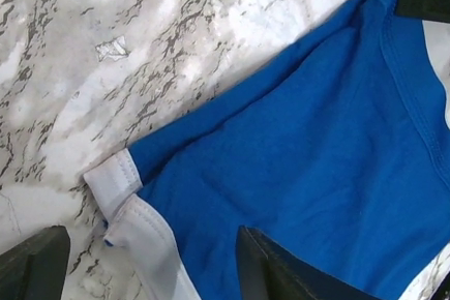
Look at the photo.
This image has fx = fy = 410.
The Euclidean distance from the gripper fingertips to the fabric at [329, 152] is 100 millimeters.
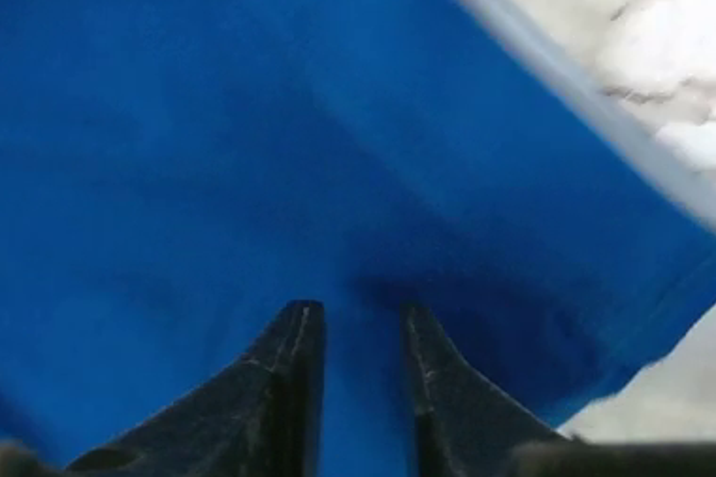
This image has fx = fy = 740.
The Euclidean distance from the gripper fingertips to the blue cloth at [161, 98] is 65 millimeters.
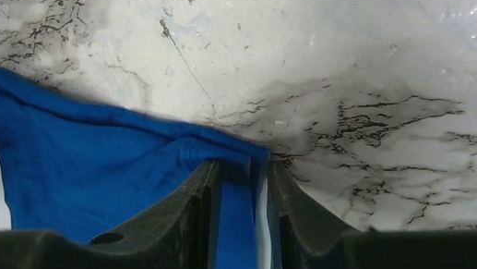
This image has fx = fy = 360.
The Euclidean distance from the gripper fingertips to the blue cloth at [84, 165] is 97 millimeters.
